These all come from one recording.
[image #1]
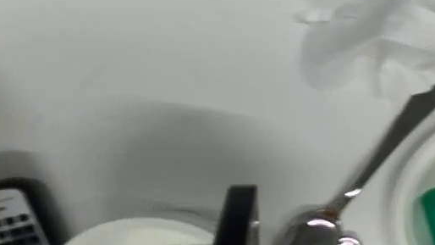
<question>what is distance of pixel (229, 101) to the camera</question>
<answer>The camera's distance to pixel (229, 101) comes out to 0.405 m.</answer>
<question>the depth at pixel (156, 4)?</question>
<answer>Along the camera's viewing axis, pixel (156, 4) is 0.393 m out.</answer>
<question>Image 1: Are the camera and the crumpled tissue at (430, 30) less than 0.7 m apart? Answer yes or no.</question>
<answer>Yes</answer>
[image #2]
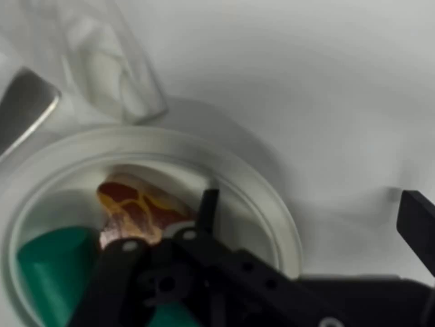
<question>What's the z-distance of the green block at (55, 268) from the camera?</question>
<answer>In camera coordinates, the green block at (55, 268) has a depth of 0.146 m.</answer>
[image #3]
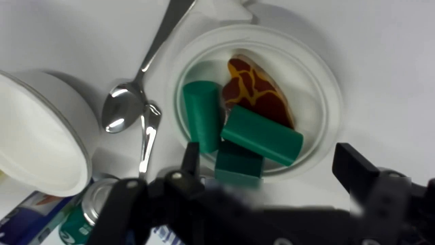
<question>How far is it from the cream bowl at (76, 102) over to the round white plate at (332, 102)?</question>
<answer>A straight line from the cream bowl at (76, 102) to the round white plate at (332, 102) would be 0.248 m long.</answer>
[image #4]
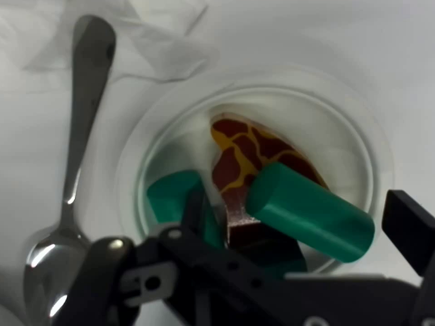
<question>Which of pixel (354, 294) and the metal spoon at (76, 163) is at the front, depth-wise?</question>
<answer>Pixel (354, 294) and the metal spoon at (76, 163) differ in depth, and the closer of them is pixel (354, 294).</answer>
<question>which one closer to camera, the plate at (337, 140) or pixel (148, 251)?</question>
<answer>Between the plate at (337, 140) and pixel (148, 251), the one closer to the camera is pixel (148, 251).</answer>
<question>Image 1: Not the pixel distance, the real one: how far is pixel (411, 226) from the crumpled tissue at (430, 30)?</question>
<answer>The distance from pixel (411, 226) to the crumpled tissue at (430, 30) is 0.130 m.</answer>
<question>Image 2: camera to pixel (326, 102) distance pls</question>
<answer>From where the picture was taken, pixel (326, 102) is about 0.147 m away.</answer>
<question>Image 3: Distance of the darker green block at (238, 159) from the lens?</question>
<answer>The z-distance from the camera to the darker green block at (238, 159) is 0.223 m.</answer>
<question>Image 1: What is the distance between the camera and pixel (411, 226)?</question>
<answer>The camera sees pixel (411, 226) at a depth of 0.399 m.</answer>
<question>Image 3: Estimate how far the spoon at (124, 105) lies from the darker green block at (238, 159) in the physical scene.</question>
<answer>The segment joining the darker green block at (238, 159) and the spoon at (124, 105) has a length of 0.127 m.</answer>
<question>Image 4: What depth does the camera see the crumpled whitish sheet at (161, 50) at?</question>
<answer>From the lens, the crumpled whitish sheet at (161, 50) is about 0.157 m away.</answer>
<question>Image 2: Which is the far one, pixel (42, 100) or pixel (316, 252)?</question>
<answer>Of pixel (42, 100) and pixel (316, 252), the more distant from the viewpoint is pixel (316, 252).</answer>
